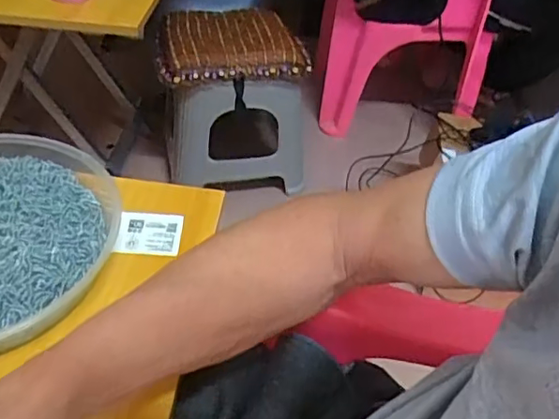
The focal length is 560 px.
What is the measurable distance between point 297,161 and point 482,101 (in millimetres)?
637

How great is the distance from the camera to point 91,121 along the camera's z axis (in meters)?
1.440

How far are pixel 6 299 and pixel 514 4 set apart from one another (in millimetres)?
1270

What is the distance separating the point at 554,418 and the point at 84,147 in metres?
1.082

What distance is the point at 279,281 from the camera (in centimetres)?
36.9

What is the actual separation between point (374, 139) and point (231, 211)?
0.405 meters

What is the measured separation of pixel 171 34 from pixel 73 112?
46.2 centimetres

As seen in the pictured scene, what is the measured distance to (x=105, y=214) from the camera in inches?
19.16

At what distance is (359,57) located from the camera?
4.492 feet

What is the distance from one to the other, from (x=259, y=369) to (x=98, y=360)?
0.151 metres

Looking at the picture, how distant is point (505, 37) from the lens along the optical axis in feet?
4.408

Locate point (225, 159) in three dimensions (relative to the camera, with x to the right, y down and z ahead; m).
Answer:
(-0.118, -0.109, 1.211)

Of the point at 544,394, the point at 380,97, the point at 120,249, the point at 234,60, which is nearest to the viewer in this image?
the point at 544,394

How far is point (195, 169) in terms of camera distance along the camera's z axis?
1217 millimetres

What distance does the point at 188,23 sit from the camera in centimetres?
116.9

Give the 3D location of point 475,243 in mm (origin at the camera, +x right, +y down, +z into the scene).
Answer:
(106, 18, 310)

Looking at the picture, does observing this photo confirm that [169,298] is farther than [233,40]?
No

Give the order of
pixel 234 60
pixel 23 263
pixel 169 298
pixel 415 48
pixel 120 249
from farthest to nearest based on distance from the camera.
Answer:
pixel 415 48 → pixel 234 60 → pixel 120 249 → pixel 23 263 → pixel 169 298

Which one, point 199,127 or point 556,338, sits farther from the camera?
point 199,127

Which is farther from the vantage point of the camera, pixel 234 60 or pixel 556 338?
pixel 234 60

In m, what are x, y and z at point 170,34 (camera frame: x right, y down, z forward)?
(-0.216, -0.347, 1.089)

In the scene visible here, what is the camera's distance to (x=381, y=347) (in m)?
0.465

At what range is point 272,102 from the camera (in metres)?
1.142
